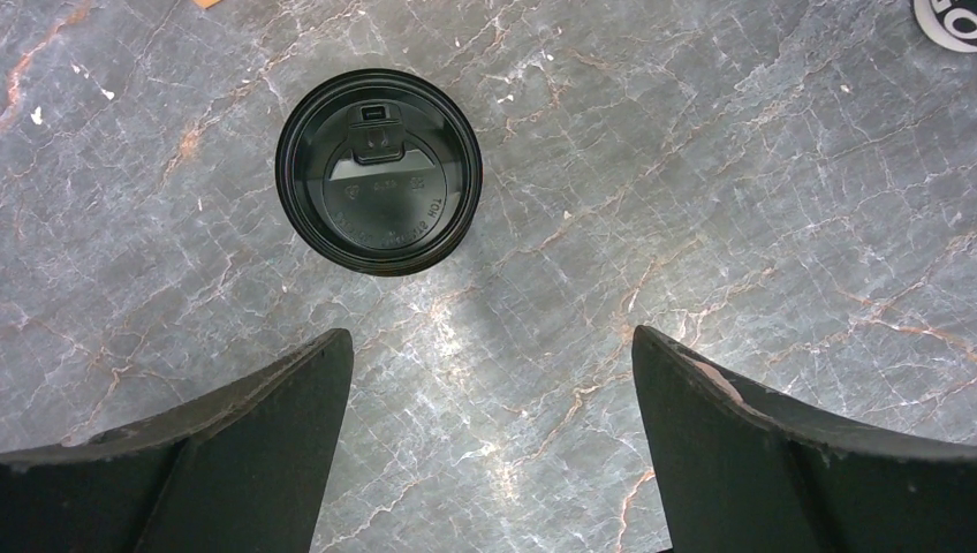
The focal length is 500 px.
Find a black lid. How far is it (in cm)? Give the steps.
Position in the image: (378, 161)
Edge pixels: (379, 69), (379, 274)
Apparent size = 274 − 69 = 205 px
Actual size ≈ 9.4 cm
Distance = focal length × actual size / apparent size = 500 × 9.4 / 205 = 22.9 cm
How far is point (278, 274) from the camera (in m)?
0.301
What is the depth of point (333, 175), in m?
0.234
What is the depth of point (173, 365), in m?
0.309
